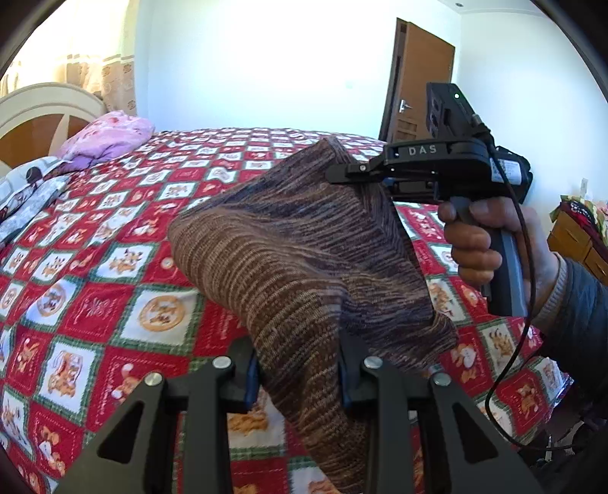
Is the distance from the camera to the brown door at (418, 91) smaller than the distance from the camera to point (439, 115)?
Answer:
No
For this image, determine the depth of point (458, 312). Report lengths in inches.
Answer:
10.2 inches
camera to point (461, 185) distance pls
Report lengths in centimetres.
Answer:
14.4 centimetres
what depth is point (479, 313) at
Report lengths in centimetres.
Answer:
25.9 centimetres
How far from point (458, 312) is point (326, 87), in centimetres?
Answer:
239.3 centimetres
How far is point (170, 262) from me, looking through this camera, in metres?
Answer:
0.280 metres
